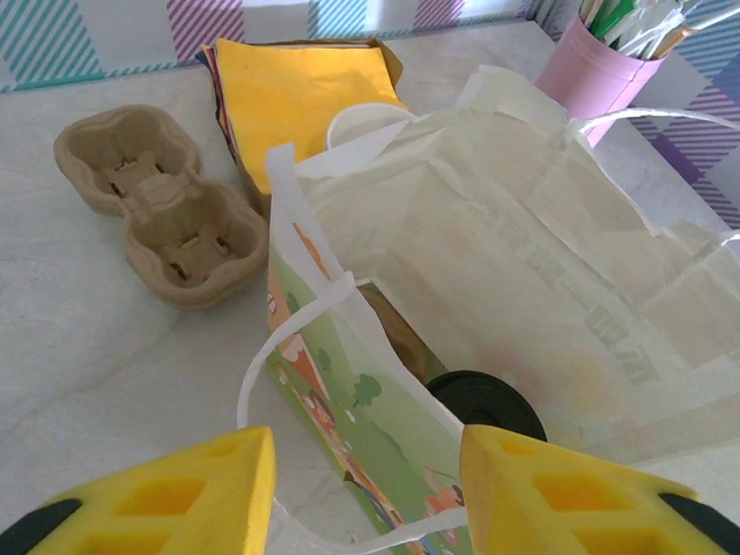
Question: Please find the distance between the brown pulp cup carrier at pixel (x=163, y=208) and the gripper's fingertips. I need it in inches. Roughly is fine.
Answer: 14 in

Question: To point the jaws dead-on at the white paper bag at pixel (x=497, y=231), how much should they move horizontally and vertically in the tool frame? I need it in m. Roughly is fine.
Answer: 0.08 m to the right and 0.02 m down

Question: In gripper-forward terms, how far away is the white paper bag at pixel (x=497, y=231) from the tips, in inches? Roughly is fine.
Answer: 7 in

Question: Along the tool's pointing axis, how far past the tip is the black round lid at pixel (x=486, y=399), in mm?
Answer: 147 mm

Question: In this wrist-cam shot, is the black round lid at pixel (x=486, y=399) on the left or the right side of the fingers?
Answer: Right

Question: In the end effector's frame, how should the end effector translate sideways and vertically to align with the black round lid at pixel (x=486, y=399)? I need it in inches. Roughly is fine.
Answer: 3 in to the right and 4 in down

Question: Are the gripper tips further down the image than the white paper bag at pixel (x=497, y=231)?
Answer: Yes

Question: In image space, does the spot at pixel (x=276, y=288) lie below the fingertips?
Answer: No

